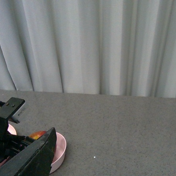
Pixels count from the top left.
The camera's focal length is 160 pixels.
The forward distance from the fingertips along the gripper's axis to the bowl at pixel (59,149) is 224 mm.
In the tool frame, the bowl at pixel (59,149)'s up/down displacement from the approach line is 274 mm down.
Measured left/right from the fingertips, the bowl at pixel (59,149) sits 133 mm to the left.
